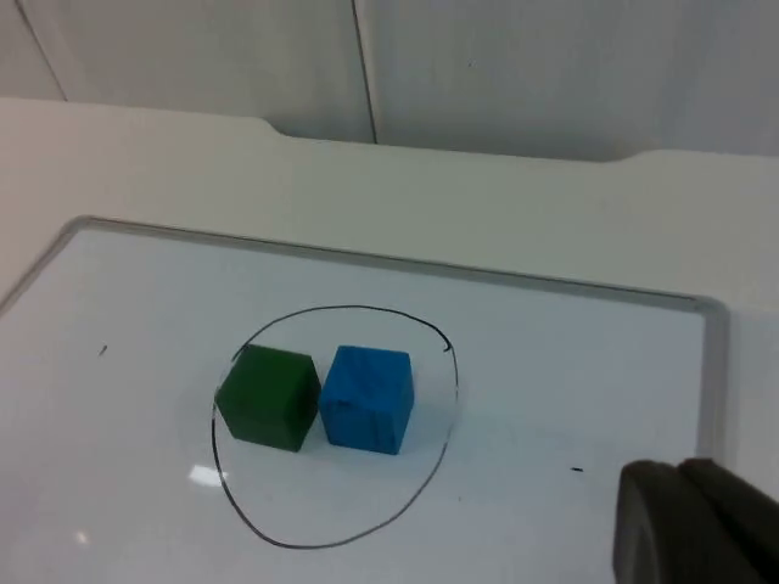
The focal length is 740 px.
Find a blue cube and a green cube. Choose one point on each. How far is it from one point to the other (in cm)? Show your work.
Blue cube: at (366, 398), depth ≈ 46.8 cm
Green cube: at (269, 392), depth ≈ 48.4 cm
Gap in the image plane ≈ 6.4 cm
Depth gap = 48.4 - 46.8 = 1.6 cm
Straight-line distance = √(gap in the image plane² + depth gap²) = √(6.4² + 1.6²) = 6.6 cm
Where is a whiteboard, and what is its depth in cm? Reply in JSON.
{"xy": [579, 380], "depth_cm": 52.8}
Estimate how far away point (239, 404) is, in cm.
48.3
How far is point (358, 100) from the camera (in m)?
0.79
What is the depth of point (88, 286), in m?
0.66
